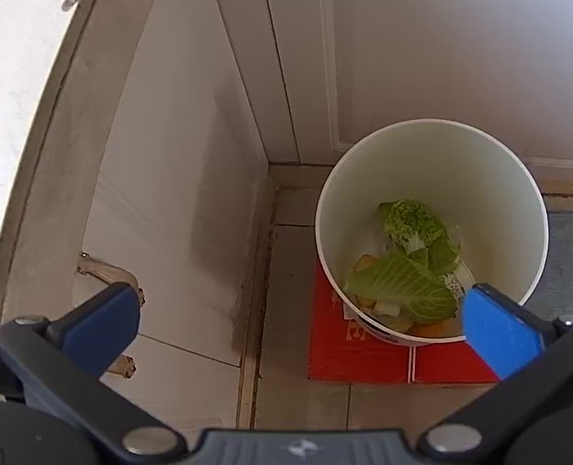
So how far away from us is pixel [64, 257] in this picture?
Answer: About 7.8in
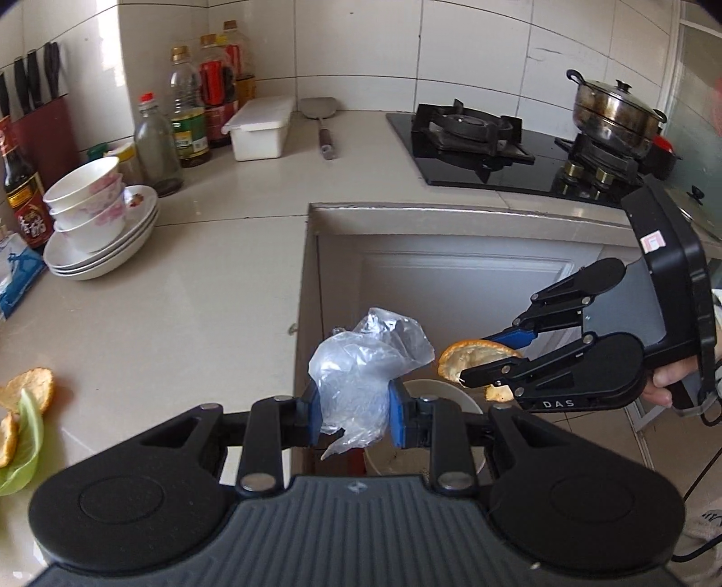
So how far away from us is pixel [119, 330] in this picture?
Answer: About 10.9in
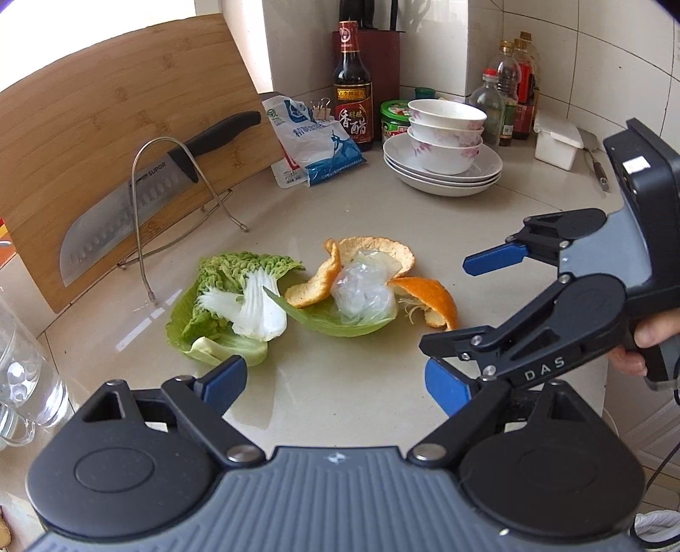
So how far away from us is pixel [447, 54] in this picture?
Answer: About 18.0in
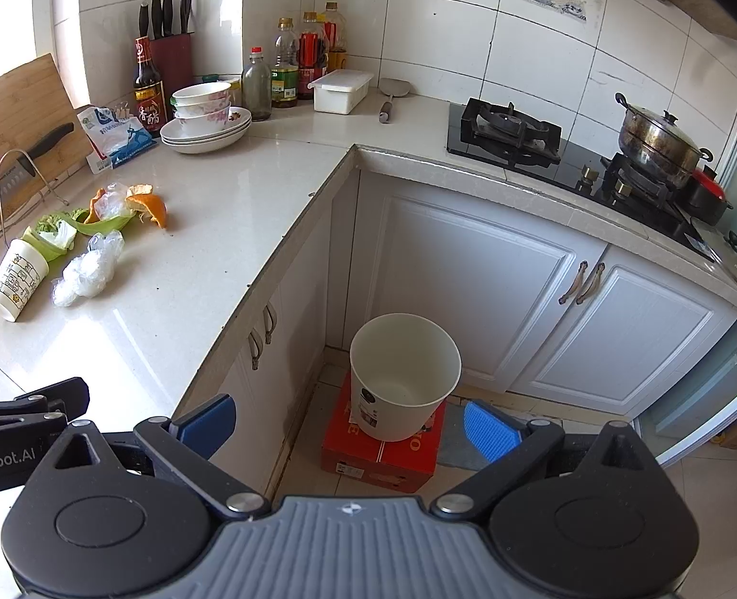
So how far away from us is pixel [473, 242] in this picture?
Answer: About 31.0in
